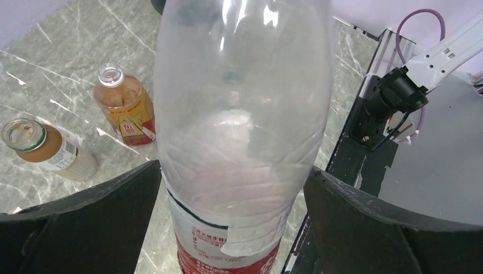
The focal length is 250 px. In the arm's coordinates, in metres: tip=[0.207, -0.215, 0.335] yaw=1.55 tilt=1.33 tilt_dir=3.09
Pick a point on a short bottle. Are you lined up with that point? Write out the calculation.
Short bottle: at (43, 146)
Spot straight below the gripper: (230, 167)
Error right in the image ~ -0.223 m
Error up in the image ~ 0.069 m
Image right, in the arm's axes = (cos(yaw), sin(yaw)) = (cos(1.55), sin(1.55)) = (0.021, 1.000)
Image up, in the arm's axes = (-sin(yaw), cos(yaw)) = (-1.000, 0.021)
Move = error right * image right + error up * image up = -0.223 * (0.021, 1.000) + 0.069 * (-1.000, 0.021) = (-0.074, -0.222) m
Goal = tip + move = (0.207, -0.215) + (-0.074, -0.222) = (0.133, -0.437) m
Distance to move = sqrt((-0.074)**2 + (-0.222)**2) = 0.234 m
Lined up (within 0.02 m)? 0.234 >= 0.02, so no
